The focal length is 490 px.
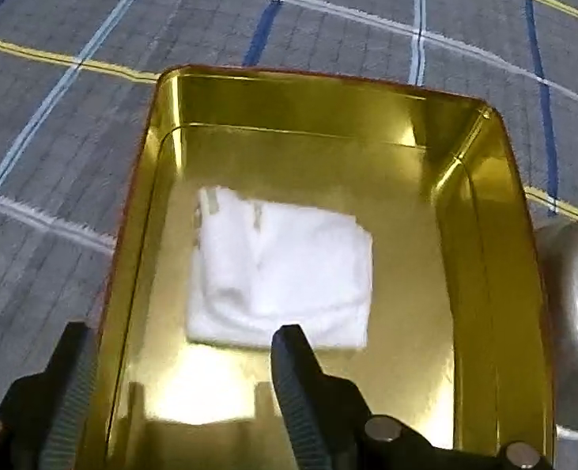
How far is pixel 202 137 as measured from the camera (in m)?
0.251

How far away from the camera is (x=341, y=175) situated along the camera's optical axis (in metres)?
0.256

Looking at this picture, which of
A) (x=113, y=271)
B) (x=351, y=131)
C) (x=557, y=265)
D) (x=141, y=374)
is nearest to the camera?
(x=113, y=271)

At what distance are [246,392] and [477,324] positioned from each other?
0.115 metres

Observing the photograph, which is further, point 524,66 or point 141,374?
point 524,66

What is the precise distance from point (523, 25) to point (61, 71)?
35.9 centimetres

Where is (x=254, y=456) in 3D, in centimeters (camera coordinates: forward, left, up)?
(18.9, 1.1, -9.3)

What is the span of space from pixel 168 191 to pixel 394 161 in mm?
124

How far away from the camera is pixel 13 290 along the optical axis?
0.203 meters

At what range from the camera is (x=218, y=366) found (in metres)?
0.203

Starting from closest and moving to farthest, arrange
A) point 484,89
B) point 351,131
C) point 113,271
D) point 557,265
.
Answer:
point 113,271 → point 557,265 → point 351,131 → point 484,89

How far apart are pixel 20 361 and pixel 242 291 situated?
107mm

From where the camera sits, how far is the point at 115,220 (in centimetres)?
22.9

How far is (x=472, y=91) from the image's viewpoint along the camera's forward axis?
0.988ft

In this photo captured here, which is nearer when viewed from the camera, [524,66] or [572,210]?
[572,210]

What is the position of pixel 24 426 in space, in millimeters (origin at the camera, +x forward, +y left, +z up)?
(72, 45, -35)

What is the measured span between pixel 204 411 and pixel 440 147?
18.2cm

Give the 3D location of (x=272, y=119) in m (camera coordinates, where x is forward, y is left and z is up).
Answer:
(0.251, 0.008, 0.060)

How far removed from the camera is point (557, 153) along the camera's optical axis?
0.951 feet

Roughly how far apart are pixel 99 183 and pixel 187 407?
122mm

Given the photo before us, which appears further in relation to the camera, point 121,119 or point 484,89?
point 484,89

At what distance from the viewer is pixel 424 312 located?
0.229 m

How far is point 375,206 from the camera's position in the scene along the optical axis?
0.823ft
